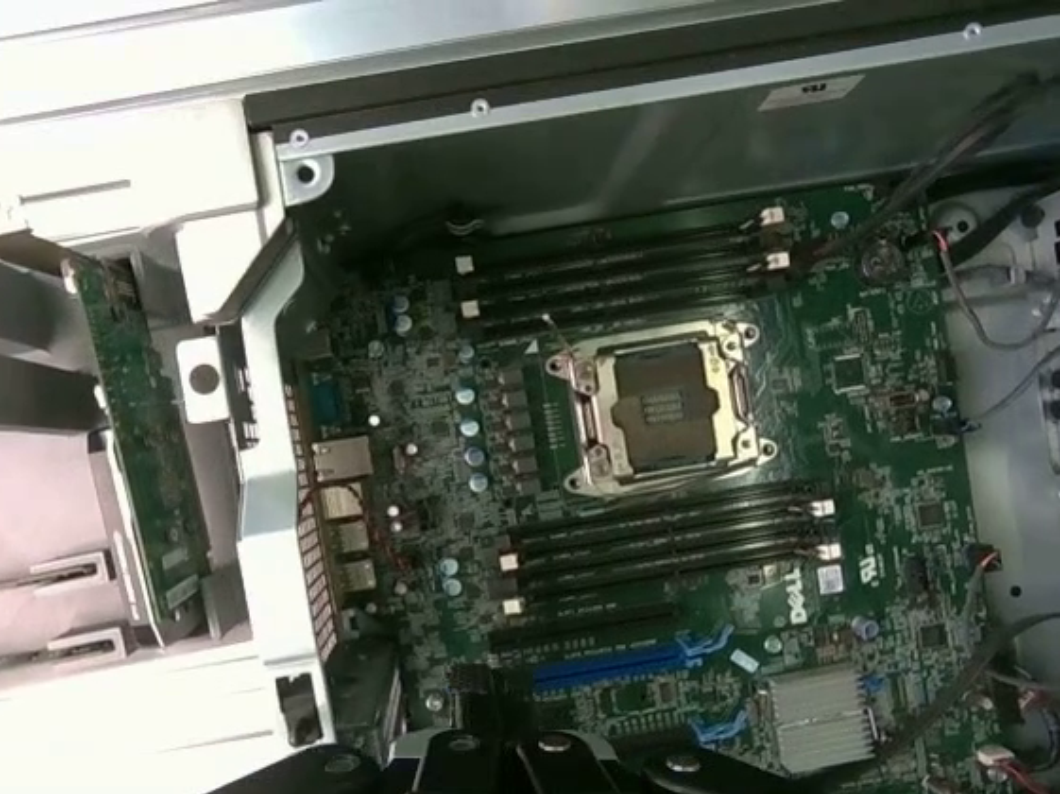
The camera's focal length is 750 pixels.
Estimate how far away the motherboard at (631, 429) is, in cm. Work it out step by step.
Physical size ≈ 24.7 cm
Opposite edges: (603, 223), (674, 732)
Size in the image = √((674 − 603)² + (732 − 223)²) = 514 px
Depth = focal length × physical size / size in the image = 750 × 24.7 / 514 = 36.0 cm
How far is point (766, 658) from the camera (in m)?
0.358
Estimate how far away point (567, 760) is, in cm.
10.6
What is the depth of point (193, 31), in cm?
36.9
